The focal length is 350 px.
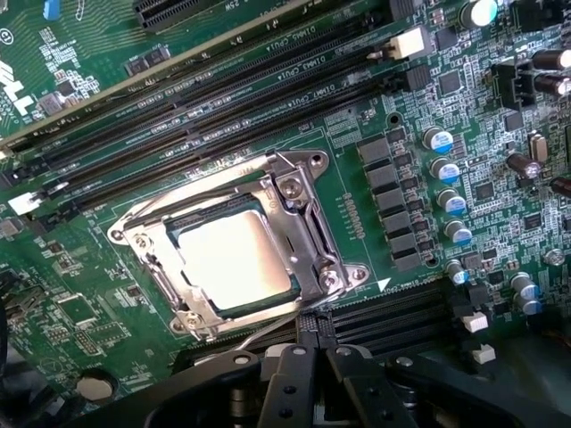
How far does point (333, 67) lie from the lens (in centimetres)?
12.0

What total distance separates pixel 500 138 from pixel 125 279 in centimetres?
17.2

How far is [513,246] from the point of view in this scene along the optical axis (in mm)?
150

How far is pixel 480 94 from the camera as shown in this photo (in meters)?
0.125

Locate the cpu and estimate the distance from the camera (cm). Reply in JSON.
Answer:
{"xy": [234, 258], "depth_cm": 14.9}

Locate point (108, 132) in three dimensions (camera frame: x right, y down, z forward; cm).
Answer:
(-6.7, -3.3, 13.3)

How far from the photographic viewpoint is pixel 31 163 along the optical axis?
0.133 meters

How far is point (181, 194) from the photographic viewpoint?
144 millimetres

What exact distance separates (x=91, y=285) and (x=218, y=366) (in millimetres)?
105

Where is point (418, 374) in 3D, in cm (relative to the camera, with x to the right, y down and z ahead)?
(3.5, 4.1, 9.2)

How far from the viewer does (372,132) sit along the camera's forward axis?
0.433 ft

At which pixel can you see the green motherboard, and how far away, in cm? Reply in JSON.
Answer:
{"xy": [80, 267], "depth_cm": 16.5}

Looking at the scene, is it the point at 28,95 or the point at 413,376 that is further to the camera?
the point at 28,95

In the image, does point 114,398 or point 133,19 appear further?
point 114,398

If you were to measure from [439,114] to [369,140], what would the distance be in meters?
0.027

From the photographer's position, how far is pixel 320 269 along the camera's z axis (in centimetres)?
15.5

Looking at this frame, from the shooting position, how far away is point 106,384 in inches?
7.58

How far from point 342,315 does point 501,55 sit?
0.122m

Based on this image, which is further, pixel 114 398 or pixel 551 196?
pixel 114 398
